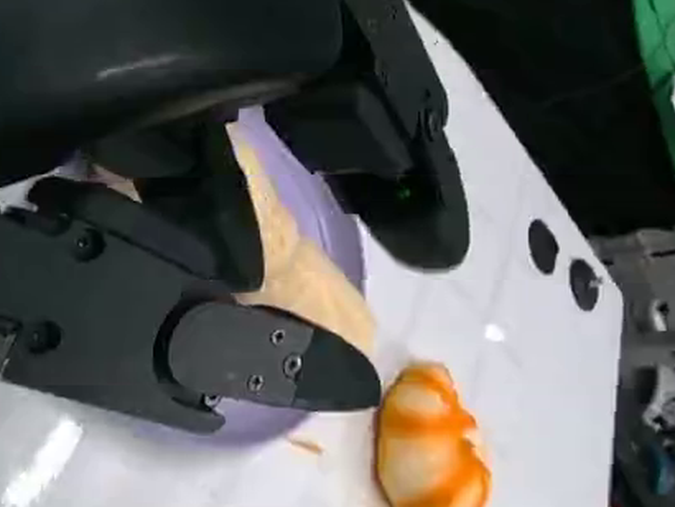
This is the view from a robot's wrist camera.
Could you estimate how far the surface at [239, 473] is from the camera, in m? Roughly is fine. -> 0.35 metres
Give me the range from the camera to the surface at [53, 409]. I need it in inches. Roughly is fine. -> 11 inches
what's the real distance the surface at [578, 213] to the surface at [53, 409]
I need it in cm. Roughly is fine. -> 91 centimetres
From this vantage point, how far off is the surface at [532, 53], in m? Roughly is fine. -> 0.89 metres
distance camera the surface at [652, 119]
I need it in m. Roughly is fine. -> 0.88 metres
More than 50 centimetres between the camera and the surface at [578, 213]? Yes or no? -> yes
